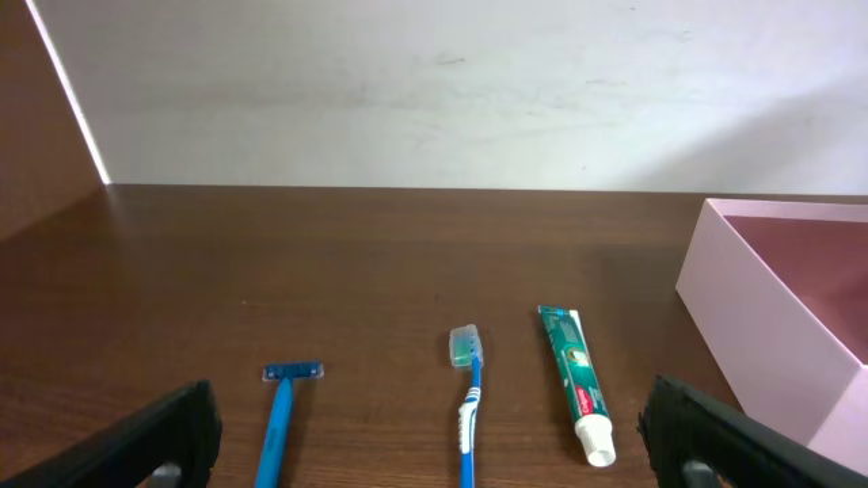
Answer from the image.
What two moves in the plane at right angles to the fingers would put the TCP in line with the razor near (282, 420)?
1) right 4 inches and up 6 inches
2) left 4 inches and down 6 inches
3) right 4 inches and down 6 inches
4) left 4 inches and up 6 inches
2)
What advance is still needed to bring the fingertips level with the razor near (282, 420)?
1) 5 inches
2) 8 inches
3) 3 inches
1)
